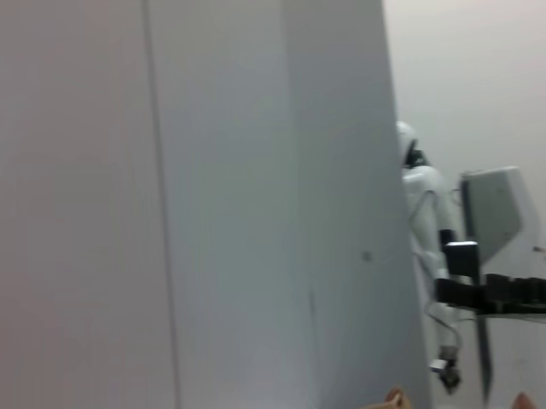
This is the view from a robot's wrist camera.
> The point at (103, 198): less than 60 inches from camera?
yep
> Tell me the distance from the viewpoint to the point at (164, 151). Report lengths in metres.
roughly 0.683 metres
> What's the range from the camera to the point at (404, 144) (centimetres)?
roughly 243.6 centimetres
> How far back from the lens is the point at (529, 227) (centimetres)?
roughly 206.3 centimetres
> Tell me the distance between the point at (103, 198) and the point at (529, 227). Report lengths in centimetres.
roughly 191.0 centimetres
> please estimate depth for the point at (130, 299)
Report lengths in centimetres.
roughly 60.5 centimetres
